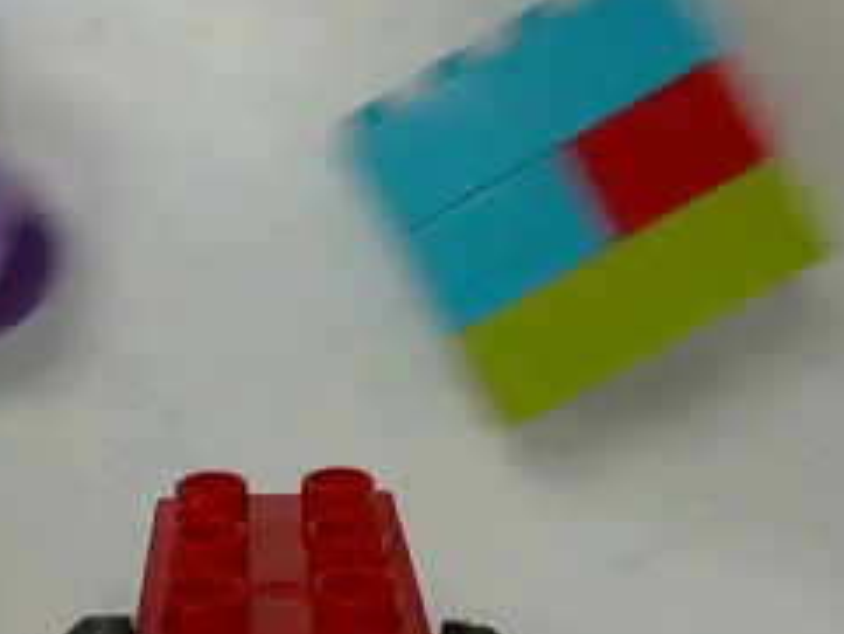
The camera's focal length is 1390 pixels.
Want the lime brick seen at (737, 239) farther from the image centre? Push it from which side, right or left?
left
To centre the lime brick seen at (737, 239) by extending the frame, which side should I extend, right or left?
right
